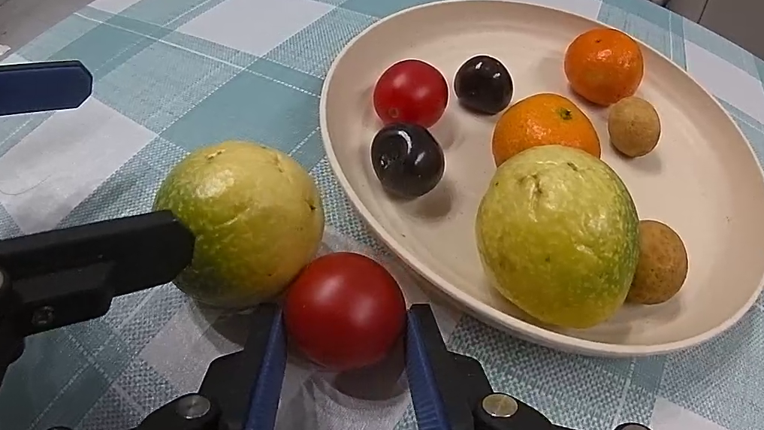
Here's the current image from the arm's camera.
Prompt: If the picture were mirrored vertically, on which side of the brown fruit at (661, 272) would the small red tomato at (344, 306) show up, left or right?
Response: Left.

Prompt: If only the left half of the picture were blacked out, would the brown fruit at (661, 272) be mostly blacked out too?
Response: No.

